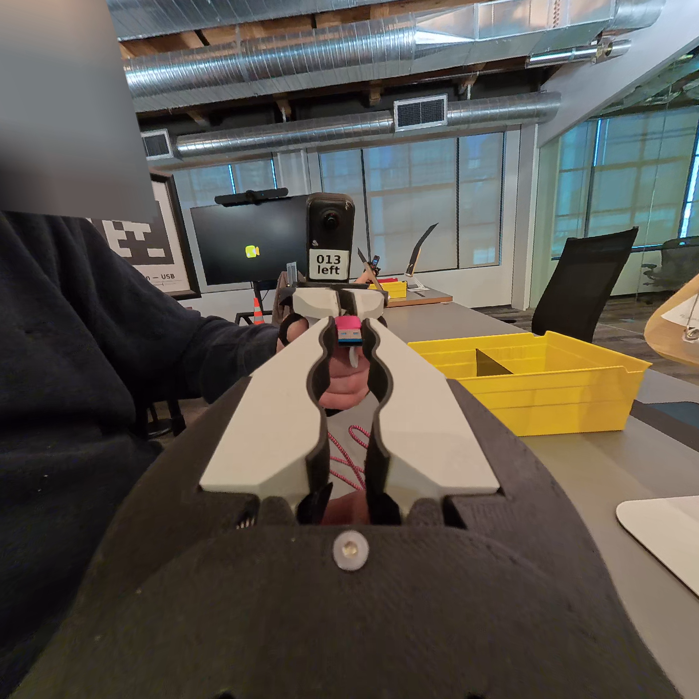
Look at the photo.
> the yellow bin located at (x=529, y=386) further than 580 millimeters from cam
no
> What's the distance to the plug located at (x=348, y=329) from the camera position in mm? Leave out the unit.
149
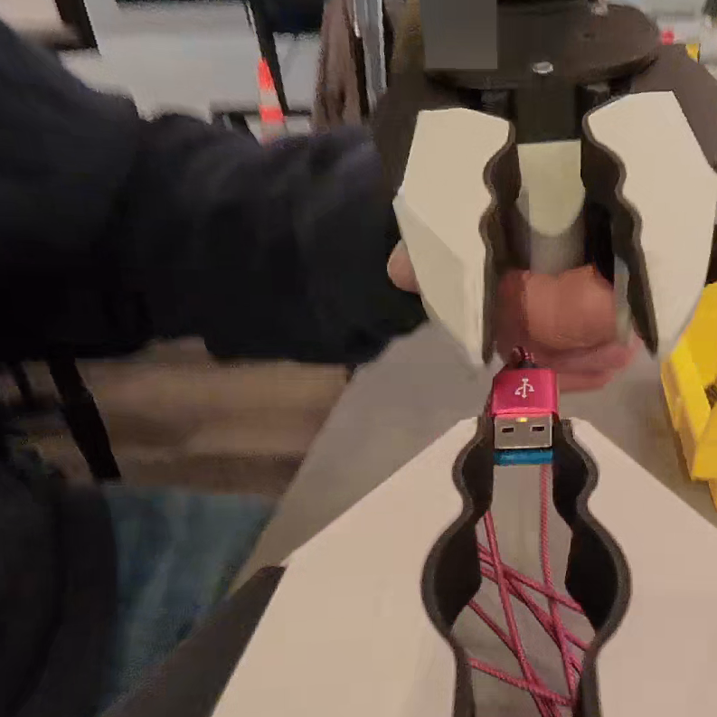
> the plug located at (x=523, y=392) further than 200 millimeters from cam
no
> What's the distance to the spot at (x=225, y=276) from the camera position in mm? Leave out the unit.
394
